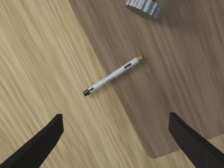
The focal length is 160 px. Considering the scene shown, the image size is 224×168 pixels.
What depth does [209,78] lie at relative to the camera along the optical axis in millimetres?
259

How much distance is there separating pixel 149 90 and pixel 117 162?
15.6cm

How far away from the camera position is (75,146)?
12.04 inches

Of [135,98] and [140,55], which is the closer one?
[140,55]

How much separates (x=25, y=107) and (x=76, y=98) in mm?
93

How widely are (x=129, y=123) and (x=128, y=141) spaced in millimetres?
37

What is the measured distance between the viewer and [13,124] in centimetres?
29.7

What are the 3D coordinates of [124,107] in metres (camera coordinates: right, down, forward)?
(0.022, 0.039, 0.278)

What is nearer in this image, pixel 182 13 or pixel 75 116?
pixel 182 13

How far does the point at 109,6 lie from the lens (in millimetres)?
234

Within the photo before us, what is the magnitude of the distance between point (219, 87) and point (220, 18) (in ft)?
0.342

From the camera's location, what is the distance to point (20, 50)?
258 millimetres

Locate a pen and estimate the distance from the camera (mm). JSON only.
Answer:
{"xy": [112, 75], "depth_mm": 254}

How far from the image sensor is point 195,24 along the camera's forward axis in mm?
237

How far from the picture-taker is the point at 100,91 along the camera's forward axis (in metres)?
0.272

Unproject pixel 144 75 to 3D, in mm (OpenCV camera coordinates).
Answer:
(52, -13, 262)

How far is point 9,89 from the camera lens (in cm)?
27.7

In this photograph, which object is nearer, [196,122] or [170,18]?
[170,18]
